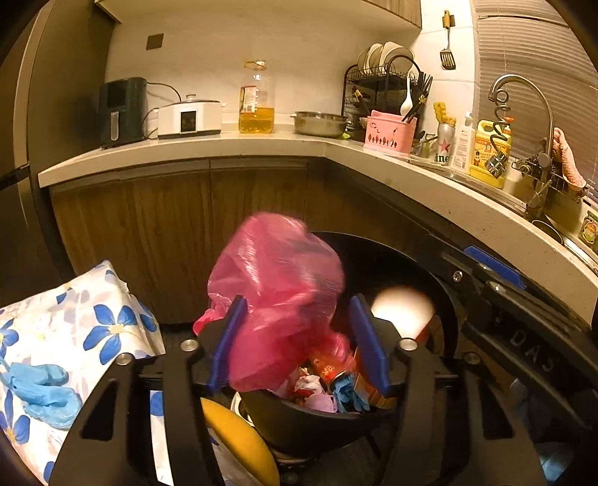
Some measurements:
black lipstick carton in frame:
0.
